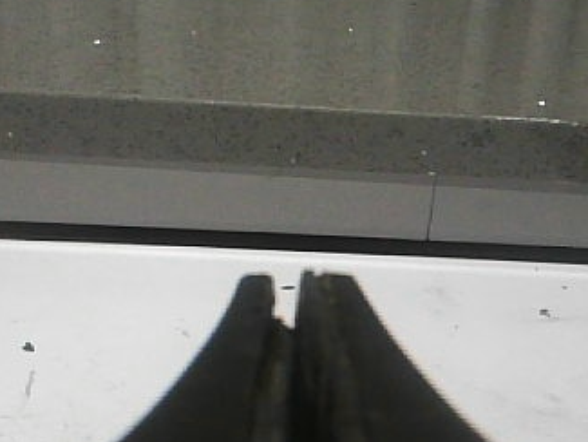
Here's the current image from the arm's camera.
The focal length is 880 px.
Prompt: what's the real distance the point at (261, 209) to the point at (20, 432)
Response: roughly 210 mm

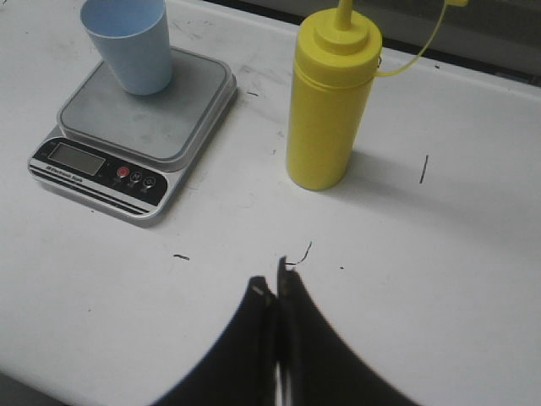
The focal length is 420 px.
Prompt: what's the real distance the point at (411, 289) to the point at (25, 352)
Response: roughly 329 mm

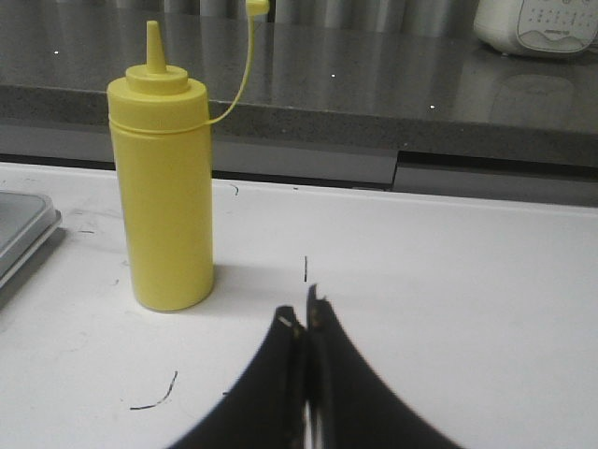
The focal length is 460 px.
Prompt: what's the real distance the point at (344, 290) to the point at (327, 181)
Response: roughly 200 mm

